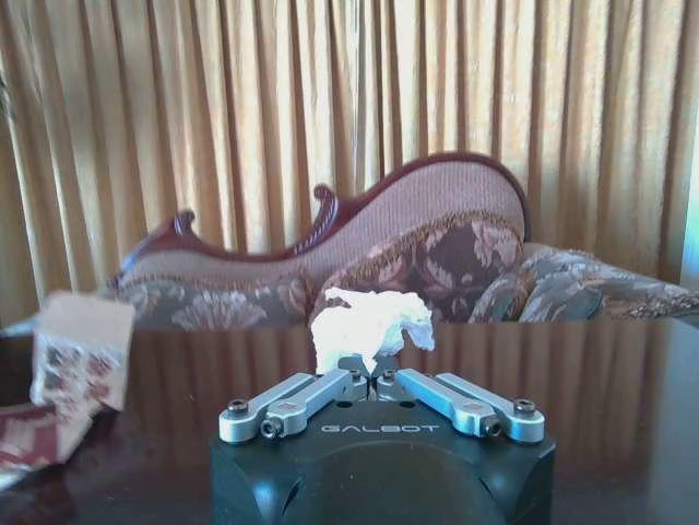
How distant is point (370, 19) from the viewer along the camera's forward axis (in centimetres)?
203.6

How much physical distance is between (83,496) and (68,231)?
2390 millimetres

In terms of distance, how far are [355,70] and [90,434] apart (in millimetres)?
2068

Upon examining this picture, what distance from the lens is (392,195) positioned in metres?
1.65

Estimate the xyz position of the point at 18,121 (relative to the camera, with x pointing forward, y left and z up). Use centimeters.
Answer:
(214.6, 165.5, 72.6)

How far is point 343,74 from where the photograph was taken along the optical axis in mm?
2079

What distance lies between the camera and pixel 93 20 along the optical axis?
6.753 ft

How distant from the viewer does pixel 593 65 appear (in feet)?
6.79

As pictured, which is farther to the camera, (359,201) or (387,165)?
(387,165)

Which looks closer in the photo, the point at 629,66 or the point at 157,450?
the point at 157,450

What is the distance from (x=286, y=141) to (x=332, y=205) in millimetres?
633

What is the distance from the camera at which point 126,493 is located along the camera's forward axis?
26.2 cm

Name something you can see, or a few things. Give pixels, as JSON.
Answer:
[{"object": "white crumpled scrap", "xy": [370, 324]}]

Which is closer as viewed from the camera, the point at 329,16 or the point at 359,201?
the point at 359,201

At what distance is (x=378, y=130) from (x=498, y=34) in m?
0.74

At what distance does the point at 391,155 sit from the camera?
2174 millimetres

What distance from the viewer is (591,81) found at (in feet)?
6.84

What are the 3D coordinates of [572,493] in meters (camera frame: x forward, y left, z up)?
(0.253, -0.137, -0.137)
